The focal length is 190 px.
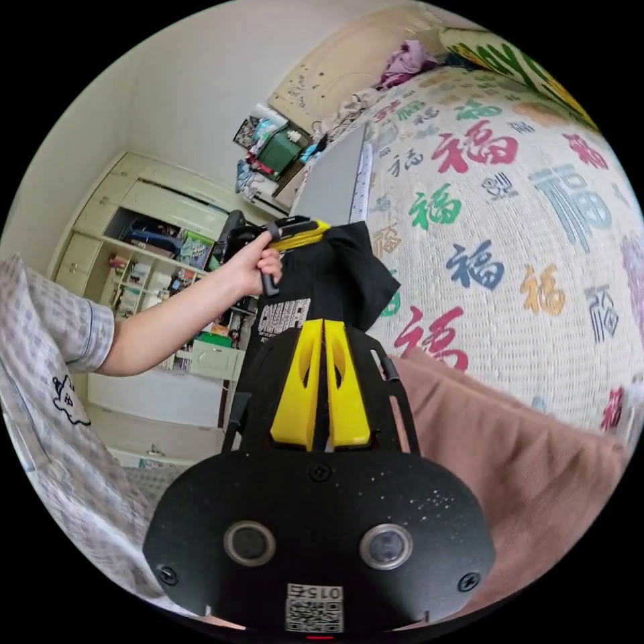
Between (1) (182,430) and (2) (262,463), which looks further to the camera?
(1) (182,430)

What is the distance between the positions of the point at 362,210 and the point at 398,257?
23.9 cm

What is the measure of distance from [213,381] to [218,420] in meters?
0.751

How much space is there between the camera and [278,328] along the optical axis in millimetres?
669

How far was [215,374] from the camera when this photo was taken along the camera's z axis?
230.2 cm

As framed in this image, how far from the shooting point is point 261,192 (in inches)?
68.65

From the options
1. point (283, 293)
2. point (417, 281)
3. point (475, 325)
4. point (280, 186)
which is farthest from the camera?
point (280, 186)

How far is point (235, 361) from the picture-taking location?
249.2 cm

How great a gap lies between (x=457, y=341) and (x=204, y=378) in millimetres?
3331

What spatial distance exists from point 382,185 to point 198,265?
2.584m

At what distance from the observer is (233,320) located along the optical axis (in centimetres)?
293.2

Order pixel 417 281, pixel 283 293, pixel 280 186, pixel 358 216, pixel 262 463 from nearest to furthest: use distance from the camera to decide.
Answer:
pixel 262 463 < pixel 417 281 < pixel 358 216 < pixel 283 293 < pixel 280 186

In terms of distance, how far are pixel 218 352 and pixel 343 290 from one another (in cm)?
244.5

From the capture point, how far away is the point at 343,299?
17.26 inches

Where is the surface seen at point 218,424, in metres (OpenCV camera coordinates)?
(-1.865, 1.740, 2.783)

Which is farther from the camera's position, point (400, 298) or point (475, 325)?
point (400, 298)

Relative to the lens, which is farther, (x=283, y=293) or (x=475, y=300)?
(x=283, y=293)

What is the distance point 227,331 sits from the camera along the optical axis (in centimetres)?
273.2

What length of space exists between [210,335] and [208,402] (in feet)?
4.011

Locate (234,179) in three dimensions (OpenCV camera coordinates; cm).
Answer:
(-128.5, -212.0, 206.1)

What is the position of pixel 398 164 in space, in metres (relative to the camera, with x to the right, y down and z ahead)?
(0.229, -0.495, 0.421)

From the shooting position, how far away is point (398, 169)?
41.5 centimetres

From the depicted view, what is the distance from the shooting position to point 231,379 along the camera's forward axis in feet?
8.033
